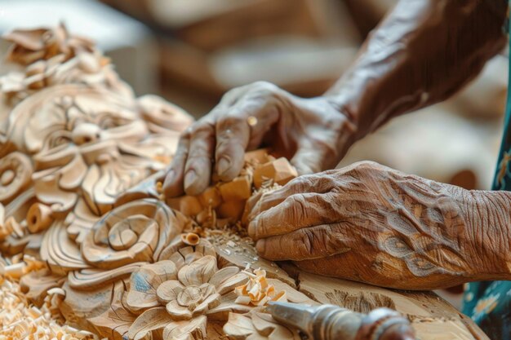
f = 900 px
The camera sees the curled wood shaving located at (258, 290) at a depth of 64.7 centimetres.
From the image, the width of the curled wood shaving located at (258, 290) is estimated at 3.7 centimetres.
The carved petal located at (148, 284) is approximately 3.1 centimetres in width.
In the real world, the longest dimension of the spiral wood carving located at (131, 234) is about 8.4 centimetres.
